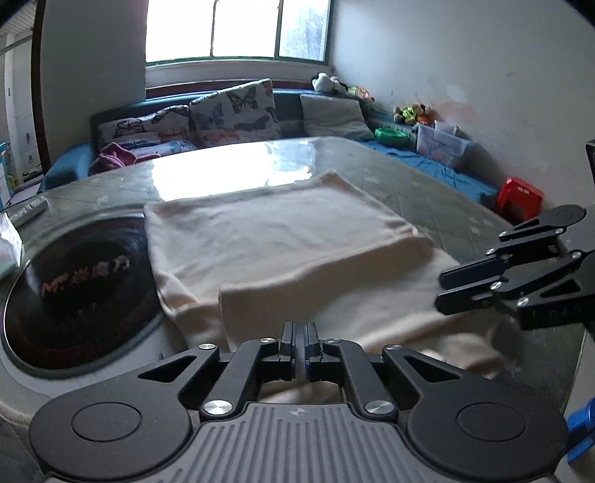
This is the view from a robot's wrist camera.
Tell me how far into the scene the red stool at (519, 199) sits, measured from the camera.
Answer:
about 1.270 meters
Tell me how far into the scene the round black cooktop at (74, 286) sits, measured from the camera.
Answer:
about 0.202 meters
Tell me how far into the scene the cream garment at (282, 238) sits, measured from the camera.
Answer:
about 0.278 meters
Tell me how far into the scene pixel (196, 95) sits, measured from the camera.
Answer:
about 1.560 meters
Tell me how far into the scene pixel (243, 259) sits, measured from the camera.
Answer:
about 0.247 meters
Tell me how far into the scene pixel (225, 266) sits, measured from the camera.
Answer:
about 0.237 meters
